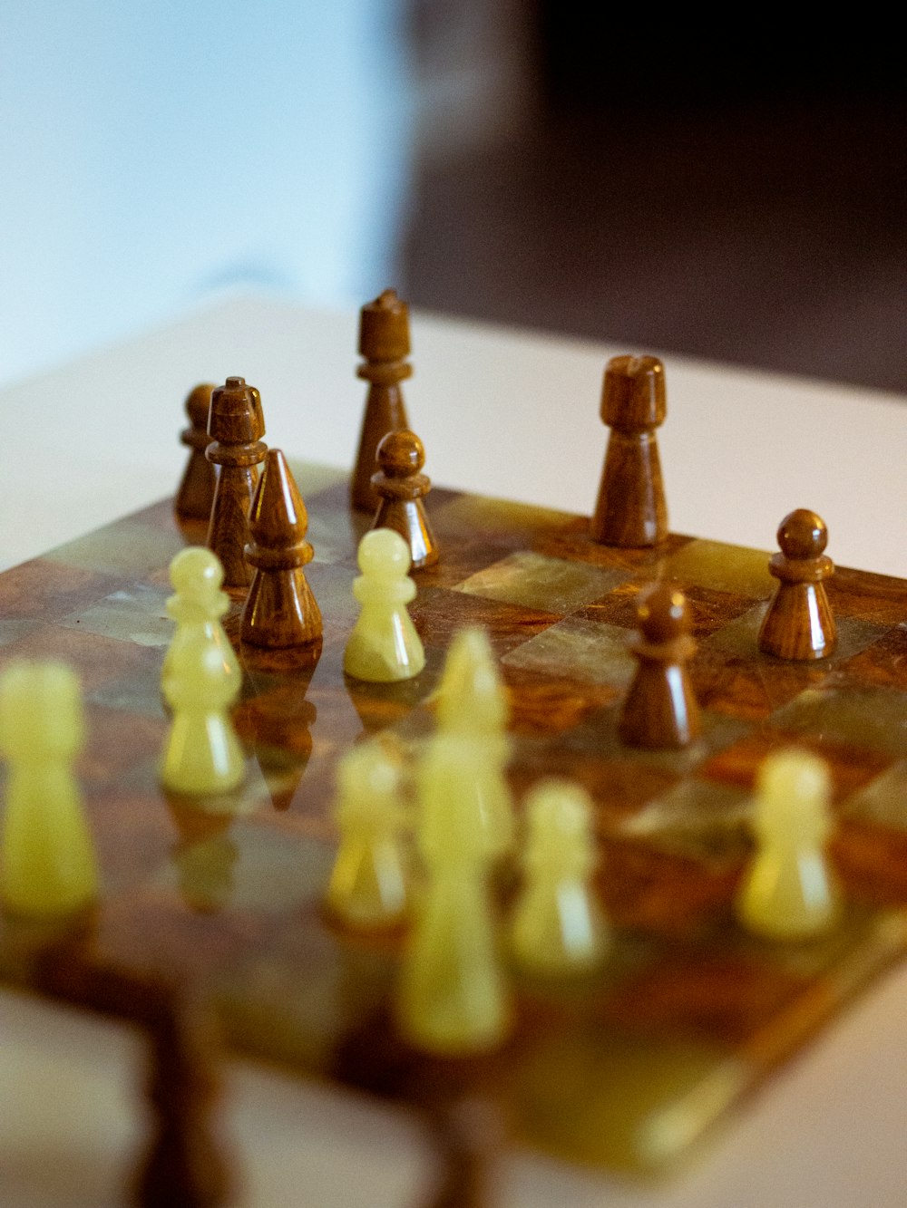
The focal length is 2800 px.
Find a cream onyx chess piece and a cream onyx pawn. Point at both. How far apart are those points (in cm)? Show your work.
Cream onyx chess piece: pixel (384, 613), depth: about 68.3 cm
Cream onyx pawn: pixel (790, 851), depth: about 56.6 cm
Difference in the image plane: about 9.7 cm
Depth difference = 68.3 - 56.6 = 11.7 cm
Straight-line distance = sqrt(difference in the image plane^2 + depth difference^2) = sqrt(9.7^2 + 11.7^2) = 15.2 cm
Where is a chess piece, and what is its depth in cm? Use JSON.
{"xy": [453, 921], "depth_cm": 53.3}
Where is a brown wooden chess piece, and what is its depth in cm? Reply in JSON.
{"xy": [381, 387], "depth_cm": 83.0}
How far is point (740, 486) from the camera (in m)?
0.888
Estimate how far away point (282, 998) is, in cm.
54.3
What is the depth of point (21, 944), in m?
0.561
